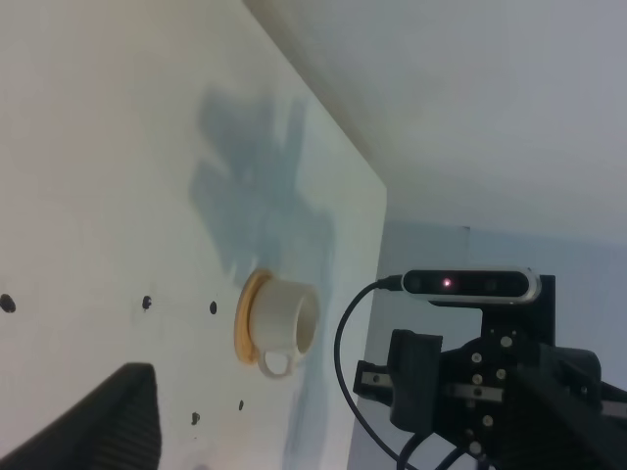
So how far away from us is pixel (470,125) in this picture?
0.59 m
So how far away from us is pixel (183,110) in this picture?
0.32 m
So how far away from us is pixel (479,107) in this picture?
0.55 m
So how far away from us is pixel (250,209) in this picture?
0.41 m
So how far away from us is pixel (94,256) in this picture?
0.27 m
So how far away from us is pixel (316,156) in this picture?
0.53 m
